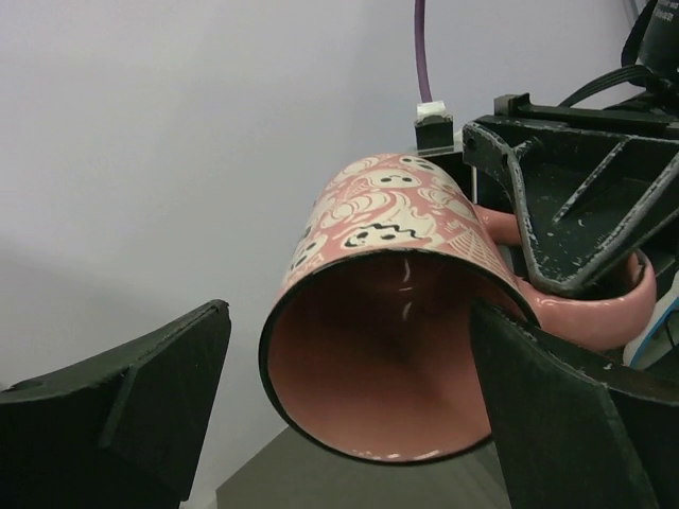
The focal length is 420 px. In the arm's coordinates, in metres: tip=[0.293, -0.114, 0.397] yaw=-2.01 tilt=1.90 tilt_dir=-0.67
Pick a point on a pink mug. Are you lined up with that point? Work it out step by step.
Pink mug: pixel (368, 370)
Spot straight below the gripper: (392, 364)
Gap right in the picture ~ -0.009 m
Gap up in the picture ~ -0.003 m
Picture right, in the arm's axes = (cos(yaw), sin(yaw)) = (cos(-2.01), sin(-2.01)) = (-0.425, -0.905)
Picture up, in the arm's axes = (-sin(yaw), cos(yaw)) = (0.905, -0.425)
Move = gap right * picture right + gap up * picture up = -0.009 * (-0.425, -0.905) + (-0.003) * (0.905, -0.425) = (0.001, 0.009) m
Target = tip + move = (0.293, -0.114) + (0.001, 0.009) = (0.294, -0.105) m
Length of the move = sqrt(0.001**2 + 0.009**2) = 0.009 m
Lined up (within 0.02 m)? 0.009 < 0.02, so yes
